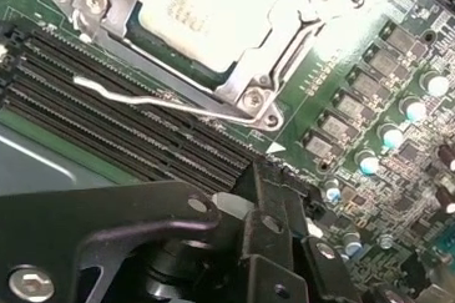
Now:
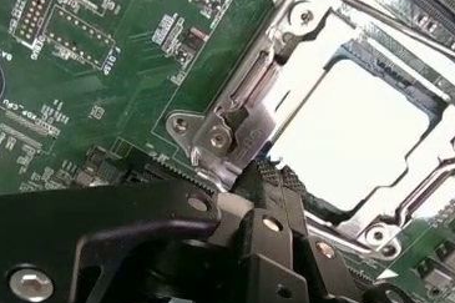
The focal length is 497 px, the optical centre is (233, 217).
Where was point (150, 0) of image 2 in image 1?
out of view
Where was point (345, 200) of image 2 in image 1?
[218, 63]
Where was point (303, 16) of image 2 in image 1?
out of view
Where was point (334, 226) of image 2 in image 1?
[213, 91]
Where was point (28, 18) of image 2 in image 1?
out of view
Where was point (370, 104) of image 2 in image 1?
out of view
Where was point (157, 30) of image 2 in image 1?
out of view
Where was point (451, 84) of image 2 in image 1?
out of view
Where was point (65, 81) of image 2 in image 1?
out of view
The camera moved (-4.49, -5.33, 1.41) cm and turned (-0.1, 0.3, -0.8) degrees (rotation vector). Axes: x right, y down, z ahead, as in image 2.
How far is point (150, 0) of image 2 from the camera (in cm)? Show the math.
Same point in image 1: out of view, so can't triangulate
Depth ≈ 14.6 cm
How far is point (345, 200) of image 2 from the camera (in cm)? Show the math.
Same point in image 1: (218, 63)
Lens distortion: small
Corrected for the turn = (218, 63) rotated by (0.1, -0.3, 0.8) degrees = (218, 62)
Disparity in y = 62 - 200 = -138 px
Pixels from centre = 62 - 217 = -155 px
Depth = (focal length * move down - pixels from centre * move ahead) / disparity = (497 * (-5.33) - (-155) * 1.41) / (-138) = (-2649.01 - (-218.55)) / (-138) = -2430.46 / (-138) = 17.6 cm
